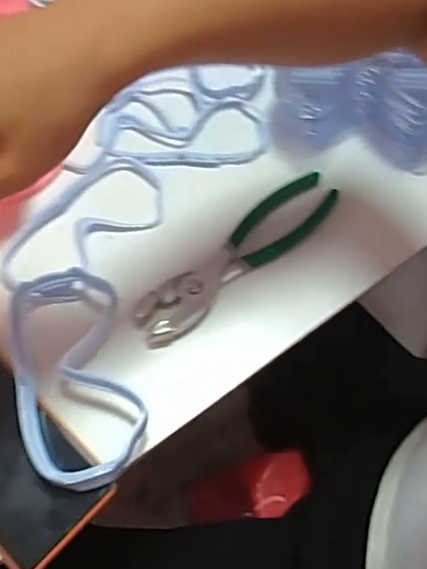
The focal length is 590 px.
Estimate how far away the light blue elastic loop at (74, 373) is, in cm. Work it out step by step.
Edges: (45, 274), (101, 486)
True size across the view ≈ 14.8 cm
Size in the image = √((101 - 45)² + (486 - 274)²) = 219 px
Distance = focal length · true size / size in the image = 590 · 14.8 / 219 = 39.9 cm
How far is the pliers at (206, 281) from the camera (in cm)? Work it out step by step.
Edges: (145, 341), (336, 189)
True size across the view ≈ 19.1 cm
Size in the image = √((336 - 145)² + (341 - 189)²) = 244 px
Distance = focal length · true size / size in the image = 590 · 19.1 / 244 = 46.2 cm
